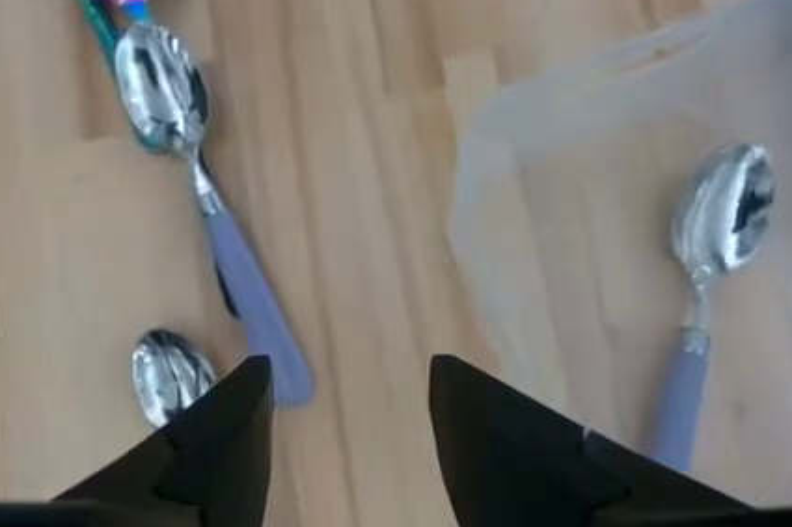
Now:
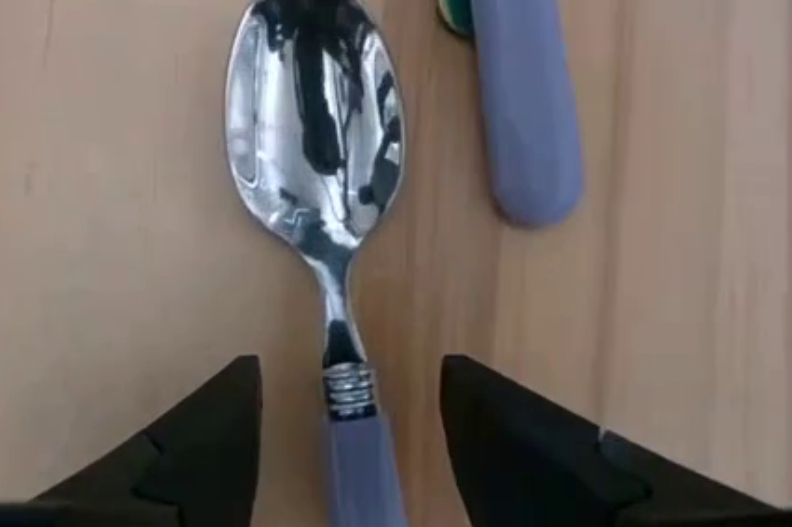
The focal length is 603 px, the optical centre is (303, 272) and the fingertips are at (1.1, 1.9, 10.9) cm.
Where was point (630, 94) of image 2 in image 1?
[330, 324]
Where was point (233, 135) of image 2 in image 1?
[139, 391]
